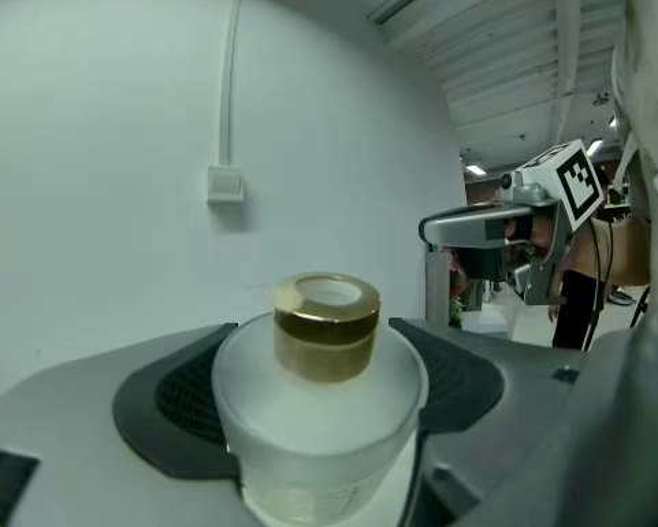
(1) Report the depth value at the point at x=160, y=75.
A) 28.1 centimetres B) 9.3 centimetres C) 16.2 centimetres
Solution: A
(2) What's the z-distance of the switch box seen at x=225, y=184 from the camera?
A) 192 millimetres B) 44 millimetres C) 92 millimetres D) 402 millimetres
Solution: D
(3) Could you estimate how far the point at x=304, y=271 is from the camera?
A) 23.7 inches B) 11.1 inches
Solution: A
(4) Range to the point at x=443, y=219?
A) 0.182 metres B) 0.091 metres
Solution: A
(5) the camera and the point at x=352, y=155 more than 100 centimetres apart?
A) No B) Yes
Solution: A
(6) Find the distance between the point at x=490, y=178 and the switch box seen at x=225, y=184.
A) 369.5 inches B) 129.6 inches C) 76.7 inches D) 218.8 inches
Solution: D
